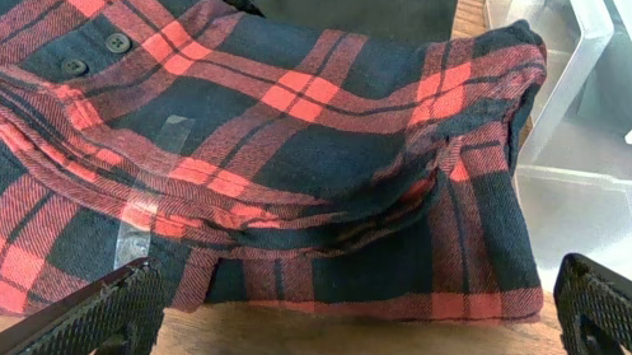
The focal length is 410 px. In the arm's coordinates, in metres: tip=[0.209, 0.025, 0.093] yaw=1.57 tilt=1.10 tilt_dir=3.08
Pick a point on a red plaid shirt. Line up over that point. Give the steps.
Red plaid shirt: at (234, 144)
Going straight down, the gripper lands at: (319, 351)
Gap right in the image ≈ -0.045 m
Gap up in the image ≈ 0.077 m
Image right, in the arm's axes = (cos(yaw), sin(yaw)) = (cos(1.57), sin(1.57)) = (0.001, 1.000)
Image up, in the arm's axes = (-sin(yaw), cos(yaw)) = (-1.000, 0.001)
Move = gap right × image right + gap up × image up = -0.045 × (0.001, 1.000) + 0.077 × (-1.000, 0.001) = (-0.077, -0.045) m
Goal = tip + move = (0.209, 0.025) + (-0.077, -0.045) = (0.132, -0.020) m
Length of the move = √((-0.077)² + (-0.045)²) = 0.089 m
Lined up before moving (within 0.02 m)? 0.089 ≥ 0.02, so no
